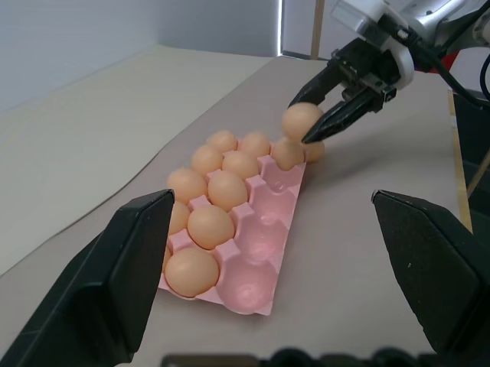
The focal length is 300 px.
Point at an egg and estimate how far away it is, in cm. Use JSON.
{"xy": [191, 269], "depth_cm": 23.0}
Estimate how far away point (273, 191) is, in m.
0.321
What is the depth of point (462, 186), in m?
0.349
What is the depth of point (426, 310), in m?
0.075
